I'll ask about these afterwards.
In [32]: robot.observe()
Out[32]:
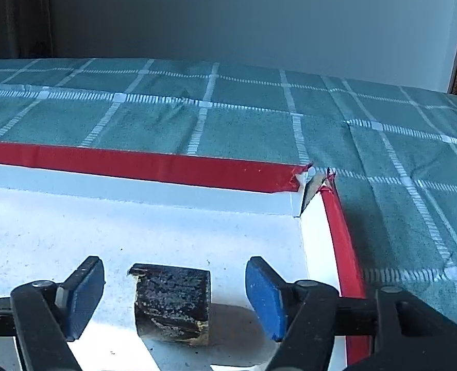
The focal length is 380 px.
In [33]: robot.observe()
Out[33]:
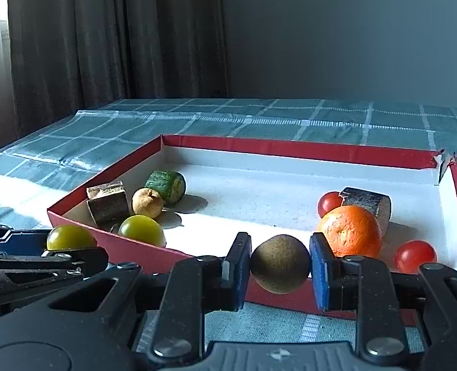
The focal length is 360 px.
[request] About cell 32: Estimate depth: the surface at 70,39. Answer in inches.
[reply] 45.3 inches
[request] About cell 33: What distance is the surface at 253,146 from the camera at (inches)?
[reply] 15.1 inches
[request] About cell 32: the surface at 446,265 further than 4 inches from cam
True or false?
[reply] true
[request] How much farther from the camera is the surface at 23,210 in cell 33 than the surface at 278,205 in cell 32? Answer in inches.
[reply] 4.6 inches
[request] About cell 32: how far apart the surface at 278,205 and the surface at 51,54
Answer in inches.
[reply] 48.6 inches
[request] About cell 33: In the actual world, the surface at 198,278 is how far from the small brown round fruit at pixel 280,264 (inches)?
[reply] 1.7 inches
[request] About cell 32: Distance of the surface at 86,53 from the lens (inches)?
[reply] 45.9 inches
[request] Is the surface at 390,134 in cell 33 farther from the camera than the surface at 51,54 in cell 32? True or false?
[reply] false
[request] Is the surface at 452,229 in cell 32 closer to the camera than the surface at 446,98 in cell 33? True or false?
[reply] true
